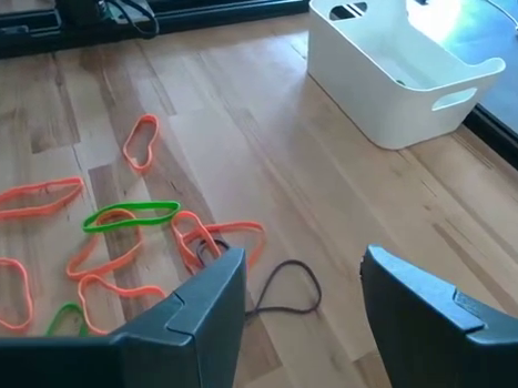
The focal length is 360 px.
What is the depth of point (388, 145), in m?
0.378
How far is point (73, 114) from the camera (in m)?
0.376
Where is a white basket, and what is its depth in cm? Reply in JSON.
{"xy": [404, 105], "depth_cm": 33.2}
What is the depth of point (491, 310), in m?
0.067
